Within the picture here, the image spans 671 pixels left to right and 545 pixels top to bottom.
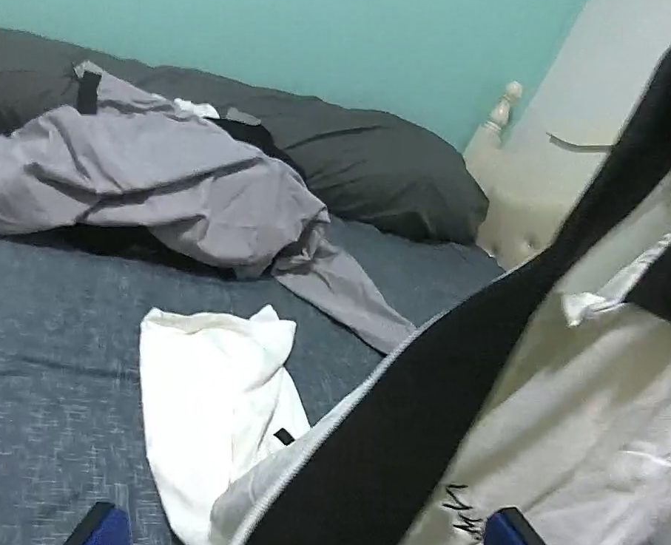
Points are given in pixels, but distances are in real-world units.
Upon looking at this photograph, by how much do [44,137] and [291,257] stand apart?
41.8cm

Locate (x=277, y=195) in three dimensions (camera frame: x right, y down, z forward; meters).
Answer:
(-0.081, -0.113, 0.657)

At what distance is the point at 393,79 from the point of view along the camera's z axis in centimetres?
122.3

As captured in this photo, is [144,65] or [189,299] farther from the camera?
[144,65]

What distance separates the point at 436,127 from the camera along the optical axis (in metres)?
1.36

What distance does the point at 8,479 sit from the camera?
24.3 centimetres

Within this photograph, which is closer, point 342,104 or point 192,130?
point 192,130

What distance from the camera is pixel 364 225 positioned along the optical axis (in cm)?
113.5

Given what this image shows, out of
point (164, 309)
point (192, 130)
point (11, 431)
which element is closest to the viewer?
point (11, 431)

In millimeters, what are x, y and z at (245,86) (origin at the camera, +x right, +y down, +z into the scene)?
(-200, -450, 1017)

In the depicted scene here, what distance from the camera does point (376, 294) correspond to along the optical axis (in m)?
0.74

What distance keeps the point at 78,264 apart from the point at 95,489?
12.48 inches

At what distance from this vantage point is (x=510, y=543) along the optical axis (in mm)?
89

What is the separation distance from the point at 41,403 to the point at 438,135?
1230mm

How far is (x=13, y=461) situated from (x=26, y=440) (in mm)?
24

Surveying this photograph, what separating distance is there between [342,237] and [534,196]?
594 mm

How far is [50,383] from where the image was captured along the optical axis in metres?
0.34

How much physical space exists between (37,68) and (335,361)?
2.608ft

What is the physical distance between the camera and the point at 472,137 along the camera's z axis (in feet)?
4.65

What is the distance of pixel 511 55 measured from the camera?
1260 millimetres

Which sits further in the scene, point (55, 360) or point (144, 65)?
point (144, 65)

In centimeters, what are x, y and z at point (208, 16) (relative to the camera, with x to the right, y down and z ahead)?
(-28.7, -64.6, 97.0)

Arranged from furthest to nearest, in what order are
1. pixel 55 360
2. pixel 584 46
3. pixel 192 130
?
1. pixel 584 46
2. pixel 192 130
3. pixel 55 360
